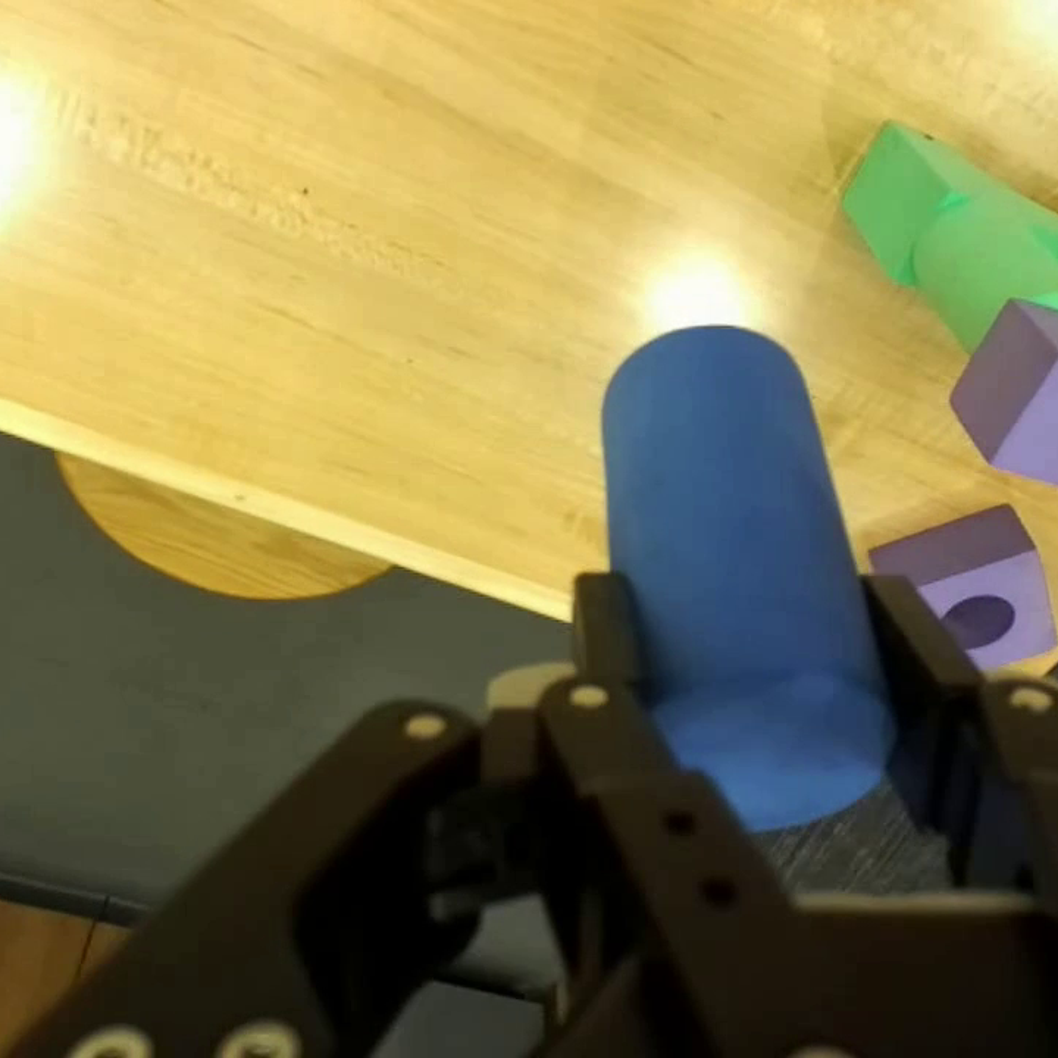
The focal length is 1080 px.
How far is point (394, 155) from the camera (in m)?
0.421
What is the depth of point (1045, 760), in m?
0.114
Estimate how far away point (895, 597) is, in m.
0.158
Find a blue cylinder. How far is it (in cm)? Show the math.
Position in the image: (731, 501)
Opposite edges: (634, 607), (851, 547)
Size in pixels = √((851 − 634)² + (607 − 547)²) = 225 px
True size ≈ 3.6 cm
Distance = focal length × true size ÷ size in pixels = 1080 × 3.6 ÷ 225 = 17.3 cm
